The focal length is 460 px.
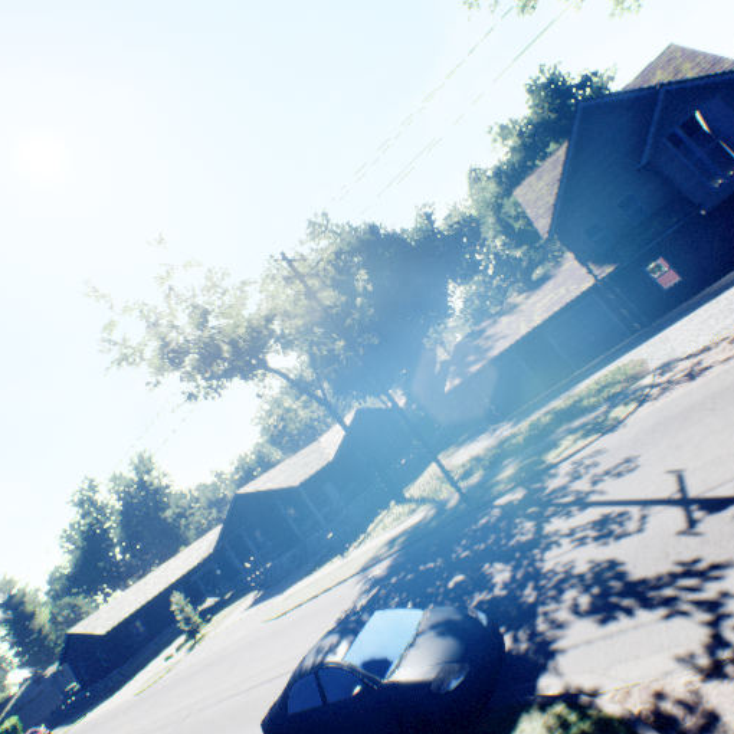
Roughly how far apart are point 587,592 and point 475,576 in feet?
13.0

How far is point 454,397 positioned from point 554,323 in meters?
26.9

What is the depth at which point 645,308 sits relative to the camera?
79.0 ft

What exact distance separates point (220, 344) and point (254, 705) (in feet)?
62.9

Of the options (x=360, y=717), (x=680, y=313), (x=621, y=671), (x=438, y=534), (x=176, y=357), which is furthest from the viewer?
(x=176, y=357)

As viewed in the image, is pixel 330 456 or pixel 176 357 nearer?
pixel 176 357

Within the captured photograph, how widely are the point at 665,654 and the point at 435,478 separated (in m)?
21.1

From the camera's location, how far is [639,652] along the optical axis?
6.08 m

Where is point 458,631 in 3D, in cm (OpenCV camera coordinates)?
(143, 410, 758)

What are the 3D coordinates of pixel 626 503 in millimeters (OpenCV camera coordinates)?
(5234, 2699, 9566)

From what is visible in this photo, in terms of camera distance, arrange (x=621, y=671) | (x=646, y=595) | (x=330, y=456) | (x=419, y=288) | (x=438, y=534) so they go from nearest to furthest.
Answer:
(x=621, y=671) → (x=646, y=595) → (x=438, y=534) → (x=330, y=456) → (x=419, y=288)

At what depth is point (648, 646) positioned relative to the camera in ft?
19.9

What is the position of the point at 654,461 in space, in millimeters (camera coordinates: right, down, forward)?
(6277, 2017, 10311)

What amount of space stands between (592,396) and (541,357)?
8791 mm

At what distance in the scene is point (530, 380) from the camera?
27865 mm

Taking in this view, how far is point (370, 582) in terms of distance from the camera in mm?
17299

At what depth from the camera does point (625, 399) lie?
50.3 feet

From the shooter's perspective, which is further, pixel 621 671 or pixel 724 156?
pixel 724 156

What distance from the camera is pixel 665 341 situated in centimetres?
1884

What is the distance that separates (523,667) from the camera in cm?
741

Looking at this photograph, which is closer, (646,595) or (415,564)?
(646,595)

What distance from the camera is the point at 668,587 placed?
264 inches

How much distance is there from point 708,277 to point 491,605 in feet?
69.7
